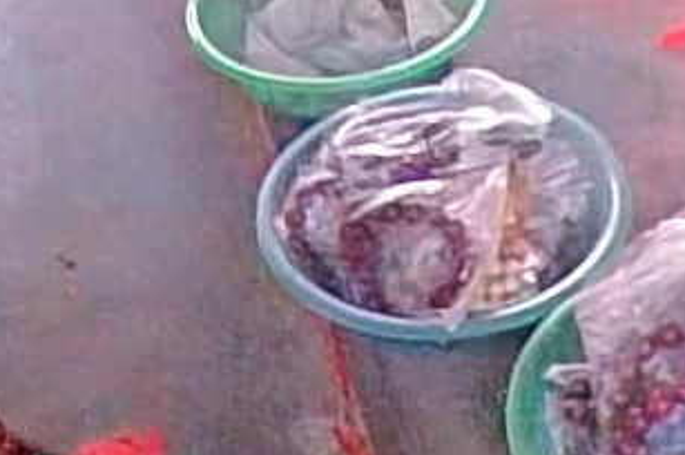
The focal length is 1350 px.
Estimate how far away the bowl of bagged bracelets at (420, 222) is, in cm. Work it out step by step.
Endpoints: (254, 206), (630, 206)
True size ≈ 25.0 cm
Size in pixels = 630 − 254 = 376 px
Depth = focal length × true size / size in pixels = 1350 × 25.0 / 376 = 89.8 cm
